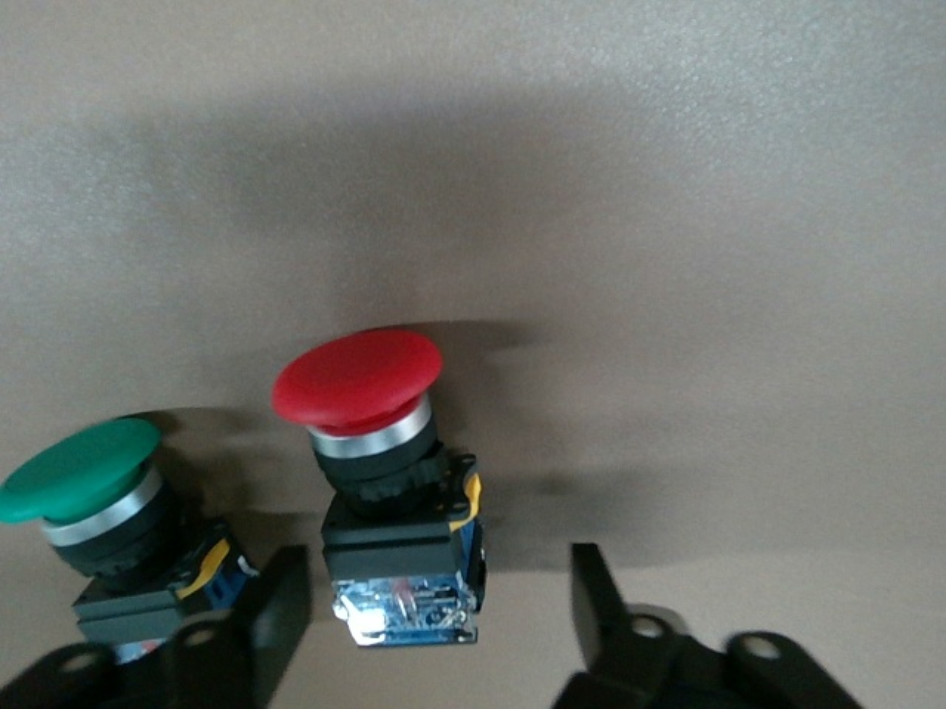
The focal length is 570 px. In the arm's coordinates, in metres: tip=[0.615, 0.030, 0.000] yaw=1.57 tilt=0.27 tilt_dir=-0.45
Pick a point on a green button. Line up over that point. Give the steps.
Green button: at (104, 517)
Going straight down, the gripper lands at: (438, 564)
Error right in the image ≈ -0.083 m
Error up in the image ≈ 0.024 m
Image right, in the arm's axes = (cos(yaw), sin(yaw)) = (cos(1.57), sin(1.57)) = (0.001, 1.000)
Image up, in the arm's axes = (-sin(yaw), cos(yaw)) = (-1.000, 0.001)
Move = error right × image right + error up × image up = -0.083 × (0.001, 1.000) + 0.024 × (-1.000, 0.001) = (-0.024, -0.083) m
New position = tip + move = (0.615, 0.030) + (-0.024, -0.083) = (0.591, -0.053) m
Length of the move = √((-0.024)² + (-0.083)²) = 0.086 m
Lined up to begin with (within 0.02 m)? 0.086 ≥ 0.02, so no
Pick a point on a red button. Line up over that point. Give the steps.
Red button: at (388, 489)
Going straight down, the gripper lands at: (438, 564)
Error right in the image ≈ -0.009 m
Error up in the image ≈ 0.035 m
Image right, in the arm's axes = (cos(yaw), sin(yaw)) = (cos(1.57), sin(1.57)) = (0.001, 1.000)
Image up, in the arm's axes = (-sin(yaw), cos(yaw)) = (-1.000, 0.001)
Move = error right × image right + error up × image up = -0.009 × (0.001, 1.000) + 0.035 × (-1.000, 0.001) = (-0.035, -0.009) m
New position = tip + move = (0.615, 0.030) + (-0.035, -0.009) = (0.580, 0.021) m
Length of the move = √((-0.035)² + (-0.009)²) = 0.036 m
Lined up to begin with (within 0.02 m)? 0.036 ≥ 0.02, so no
